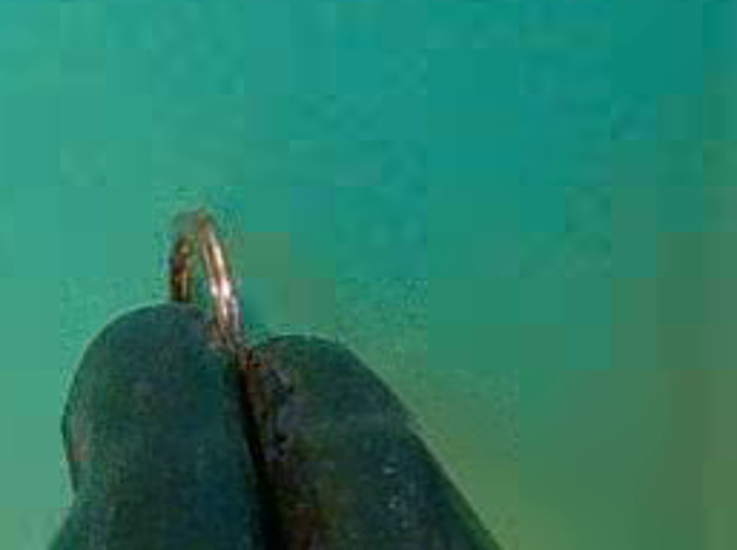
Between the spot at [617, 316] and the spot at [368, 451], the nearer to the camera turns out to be the spot at [368, 451].
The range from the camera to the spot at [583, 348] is 4.6 in.
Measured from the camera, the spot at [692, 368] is 4.6 in away.
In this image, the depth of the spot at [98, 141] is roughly 4.8 in.
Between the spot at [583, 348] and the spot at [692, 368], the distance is 0.4 in.
